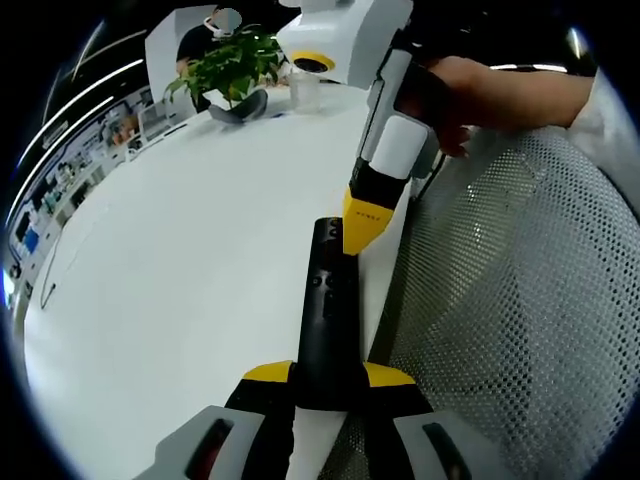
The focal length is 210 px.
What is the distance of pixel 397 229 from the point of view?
7.82 inches

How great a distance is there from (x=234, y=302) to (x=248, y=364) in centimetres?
5.1

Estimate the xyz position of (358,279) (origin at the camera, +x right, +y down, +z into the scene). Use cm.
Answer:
(2.1, 1.6, 15.7)

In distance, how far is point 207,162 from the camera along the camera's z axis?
0.317m

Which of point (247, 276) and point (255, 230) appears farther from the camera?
point (255, 230)

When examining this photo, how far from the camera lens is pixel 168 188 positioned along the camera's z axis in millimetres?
274

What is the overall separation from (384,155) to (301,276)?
0.368ft

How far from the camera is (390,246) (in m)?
0.185

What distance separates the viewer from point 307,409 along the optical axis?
10.7 cm

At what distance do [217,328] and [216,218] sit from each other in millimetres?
132

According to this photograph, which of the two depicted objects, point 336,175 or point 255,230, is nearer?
point 255,230

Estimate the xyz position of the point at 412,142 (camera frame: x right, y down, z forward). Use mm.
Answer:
(37, -53, 81)

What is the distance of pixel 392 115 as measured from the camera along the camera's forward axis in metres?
0.076

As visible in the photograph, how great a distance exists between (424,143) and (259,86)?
0.658 meters

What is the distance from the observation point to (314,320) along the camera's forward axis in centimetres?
12.5

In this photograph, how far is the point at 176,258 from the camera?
18.0cm

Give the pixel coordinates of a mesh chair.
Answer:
(520, 300)

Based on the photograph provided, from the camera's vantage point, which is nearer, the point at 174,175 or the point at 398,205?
the point at 398,205
